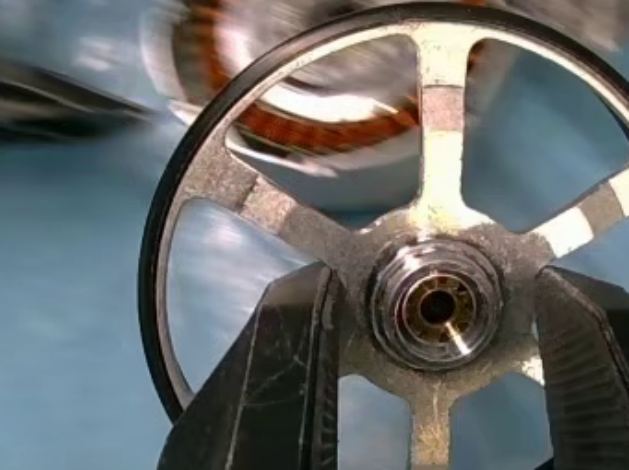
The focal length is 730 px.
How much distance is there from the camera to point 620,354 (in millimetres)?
72

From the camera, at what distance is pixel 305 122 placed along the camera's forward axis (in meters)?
0.168

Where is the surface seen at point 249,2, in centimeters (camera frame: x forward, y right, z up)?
(18.3, -1.6, 5.9)

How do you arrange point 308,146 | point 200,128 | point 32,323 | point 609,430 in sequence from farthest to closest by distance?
point 32,323, point 308,146, point 200,128, point 609,430

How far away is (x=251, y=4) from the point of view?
182 mm

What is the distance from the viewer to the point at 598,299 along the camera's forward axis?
81 mm

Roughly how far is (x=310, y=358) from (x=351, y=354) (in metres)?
0.024

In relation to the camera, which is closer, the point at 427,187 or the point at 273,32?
the point at 427,187

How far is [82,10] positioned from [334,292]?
18.0cm

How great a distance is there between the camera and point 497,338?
0.321 feet

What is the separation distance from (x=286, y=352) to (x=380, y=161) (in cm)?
9.5

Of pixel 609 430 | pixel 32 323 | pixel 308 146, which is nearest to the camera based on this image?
pixel 609 430

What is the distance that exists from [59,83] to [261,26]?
0.181ft

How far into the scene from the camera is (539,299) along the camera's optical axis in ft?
0.294

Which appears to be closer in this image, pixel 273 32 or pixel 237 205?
pixel 237 205

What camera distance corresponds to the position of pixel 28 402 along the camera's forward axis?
7.64 inches

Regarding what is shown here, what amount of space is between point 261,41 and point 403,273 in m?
0.100

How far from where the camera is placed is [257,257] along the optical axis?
0.627 feet

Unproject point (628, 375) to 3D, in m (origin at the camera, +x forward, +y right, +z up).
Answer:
(0.070, 0.031, -0.014)

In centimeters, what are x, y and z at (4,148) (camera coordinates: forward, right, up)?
(22.8, -9.5, 2.7)

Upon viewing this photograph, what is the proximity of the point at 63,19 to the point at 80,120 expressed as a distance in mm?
53

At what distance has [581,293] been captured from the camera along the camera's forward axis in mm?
82

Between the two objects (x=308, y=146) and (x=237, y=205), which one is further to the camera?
(x=308, y=146)
